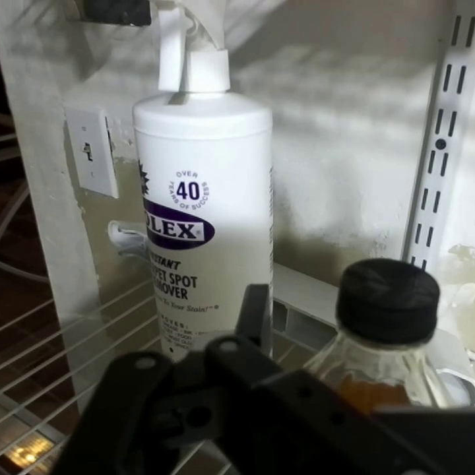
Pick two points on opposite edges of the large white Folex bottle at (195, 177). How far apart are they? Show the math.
True size ≈ 7.5 cm
Endpoints: (141, 184), (271, 169)
Size in pixels = √((271 − 141)² + (184 − 169)²) = 131 px
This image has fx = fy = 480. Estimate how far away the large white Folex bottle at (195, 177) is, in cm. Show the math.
Distance = focal length × true size / size in pixels = 480 × 7.5 / 131 = 27.5 cm
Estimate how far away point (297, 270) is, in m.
0.520
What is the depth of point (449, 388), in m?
0.359
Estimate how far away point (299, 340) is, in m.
0.410
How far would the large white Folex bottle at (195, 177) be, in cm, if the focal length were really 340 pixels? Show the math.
Distance = focal length × true size / size in pixels = 340 × 7.5 / 131 = 19.5 cm
